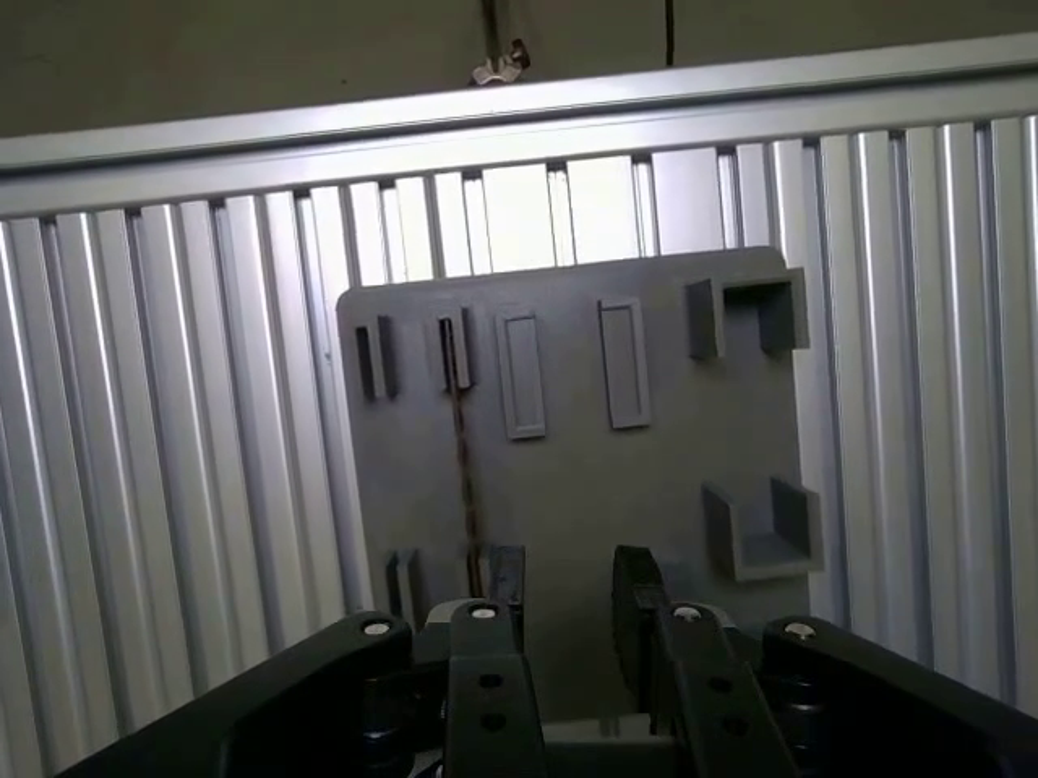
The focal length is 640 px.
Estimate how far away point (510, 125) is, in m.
0.295
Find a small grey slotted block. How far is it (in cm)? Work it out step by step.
Pixel: (748, 555)
Edges: (707, 534), (820, 525)
Size in pixels = √((820 - 707)² + (534 - 525)²) = 113 px
Real size ≈ 4.8 cm
Distance from the camera = focal length × real size / size in pixels = 640 × 4.8 / 113 = 27.2 cm
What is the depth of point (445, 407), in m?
0.294
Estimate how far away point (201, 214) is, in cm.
29.6
